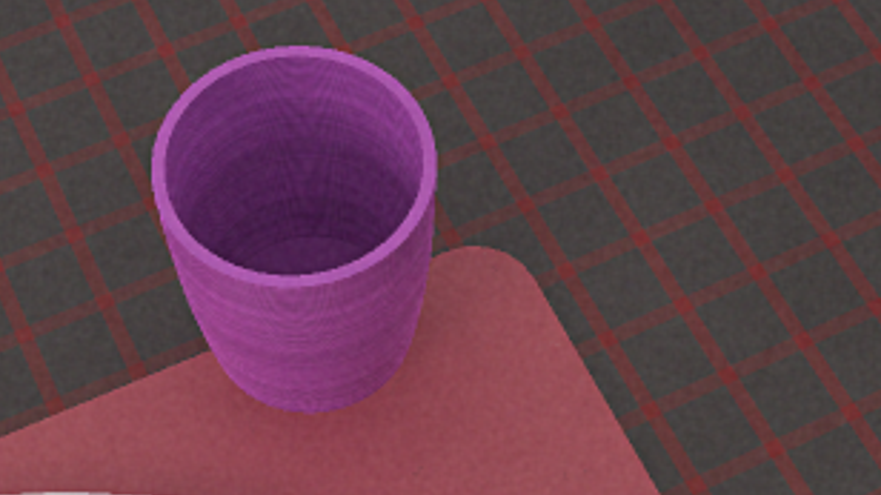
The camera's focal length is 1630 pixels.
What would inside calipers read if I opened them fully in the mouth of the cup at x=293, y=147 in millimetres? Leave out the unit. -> 57
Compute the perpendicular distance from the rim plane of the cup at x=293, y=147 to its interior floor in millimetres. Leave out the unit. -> 73
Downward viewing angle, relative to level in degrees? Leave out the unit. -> 60
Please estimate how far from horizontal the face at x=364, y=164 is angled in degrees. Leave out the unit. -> 87
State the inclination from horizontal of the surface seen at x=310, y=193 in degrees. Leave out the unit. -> 84
